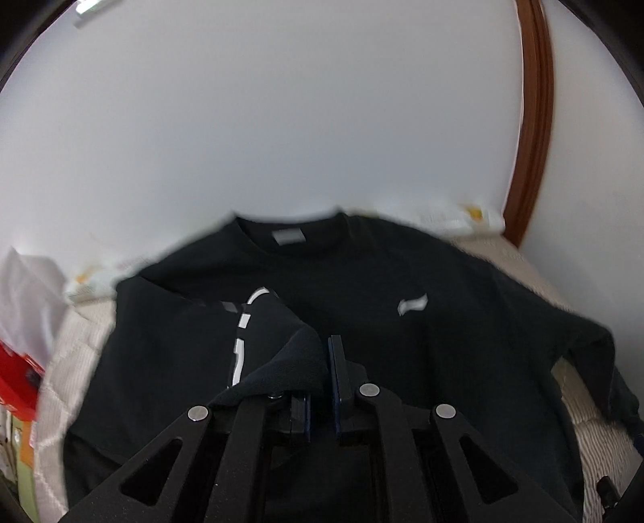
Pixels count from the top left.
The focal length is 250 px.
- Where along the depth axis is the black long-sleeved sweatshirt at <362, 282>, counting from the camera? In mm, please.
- 322 mm
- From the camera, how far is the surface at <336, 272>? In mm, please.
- 326 mm
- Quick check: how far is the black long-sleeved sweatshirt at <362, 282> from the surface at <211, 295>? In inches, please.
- 7.6 in
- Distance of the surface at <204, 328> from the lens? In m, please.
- 0.240 m
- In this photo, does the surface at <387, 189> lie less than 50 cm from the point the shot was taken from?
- Yes
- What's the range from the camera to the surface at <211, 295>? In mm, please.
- 277 mm
